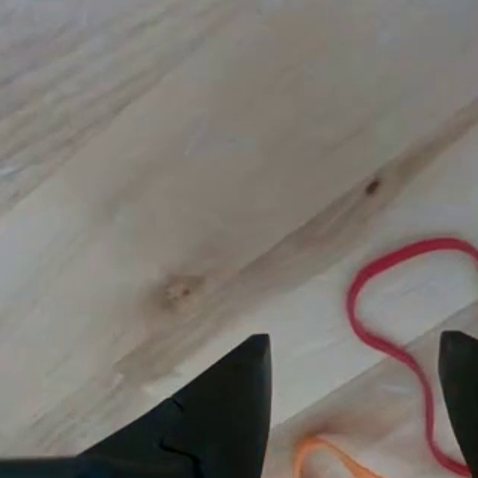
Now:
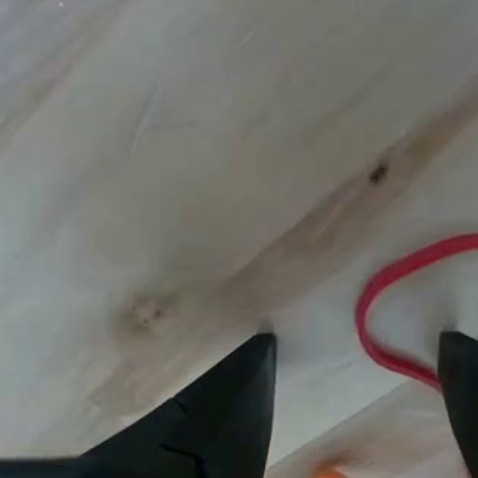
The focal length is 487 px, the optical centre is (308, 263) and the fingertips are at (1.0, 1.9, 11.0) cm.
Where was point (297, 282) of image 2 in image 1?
[302, 271]
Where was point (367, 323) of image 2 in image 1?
[356, 308]
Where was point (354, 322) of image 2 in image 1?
[345, 307]
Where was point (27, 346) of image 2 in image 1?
[67, 318]
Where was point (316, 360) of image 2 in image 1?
[312, 338]
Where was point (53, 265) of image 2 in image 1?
[101, 249]
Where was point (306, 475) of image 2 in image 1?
[294, 442]
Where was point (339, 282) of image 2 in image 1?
[335, 271]
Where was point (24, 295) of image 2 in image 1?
[72, 274]
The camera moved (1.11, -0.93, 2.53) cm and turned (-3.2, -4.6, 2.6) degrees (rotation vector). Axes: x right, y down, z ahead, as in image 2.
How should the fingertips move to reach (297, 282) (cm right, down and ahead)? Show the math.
Same point in image 1: (302, 271)
Lens distortion: small
Corrected for the turn = (302, 271) rotated by (3.2, 4.6, -2.6) degrees = (341, 243)
Shift in x = 341 - 297 = 44 px
Pixels from centre = 341 - 308 = 33 px
Depth = (focal length * move right - pixels from centre * move ahead) / shift = (487 * 1.11 - 33 * 2.53) / 44 = (540.57 - 83.49) / 44 = 457.08 / 44 = 10.4 cm
Right of the camera = (x - centre x) * depth / focal length = (297 - 308) * 10.4 / 487 = -0.2 cm
Down from the camera = (y - centre y) * depth / focal length = (282 - 263) * 10.4 / 487 = 0.4 cm
Offset = (right, down, depth) - fingertips = (-0.2, 0.4, 10.4) - (1.0, 1.9, 11.0) = (-1.2, -1.5, -0.6) cm
Between the fingers? maybe
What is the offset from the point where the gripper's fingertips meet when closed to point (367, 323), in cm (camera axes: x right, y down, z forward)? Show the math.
Same point in image 1: (356, 308)
Lens distortion: small
Corrected for the turn = (356, 308) rotated by (3.2, 4.6, -2.6) degrees = (397, 278)
Shift in y = 278 - 323 = -45 px
Pixels from centre = 278 - 263 = 15 px
Depth = (focal length * move down - pixels from centre * move ahead) / shift = (487 * (-0.93) - 15 * 2.53) / (-45) = (-452.91 - 37.95) / (-45) = -490.86 / (-45) = 10.9 cm
Right of the camera = (x - centre x) * depth / focal length = (367 - 308) * 10.9 / 487 = 1.3 cm
Down from the camera = (y - centre y) * depth / focal length = (323 - 263) * 10.9 / 487 = 1.3 cm
Offset = (right, down, depth) - fingertips = (1.3, 1.3, 10.9) - (1.0, 1.9, 11.0) = (0.3, -0.6, -0.1) cm
Between the fingers? yes
